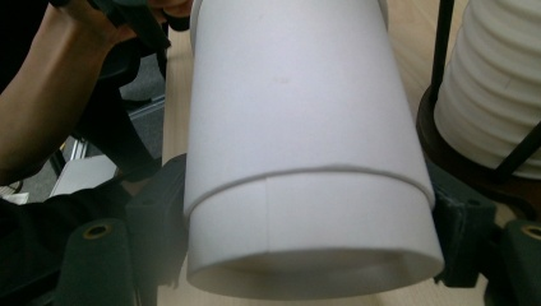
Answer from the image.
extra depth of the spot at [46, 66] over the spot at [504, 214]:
8cm.
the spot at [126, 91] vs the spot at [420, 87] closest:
The spot at [420, 87].
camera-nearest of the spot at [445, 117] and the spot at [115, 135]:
The spot at [445, 117].
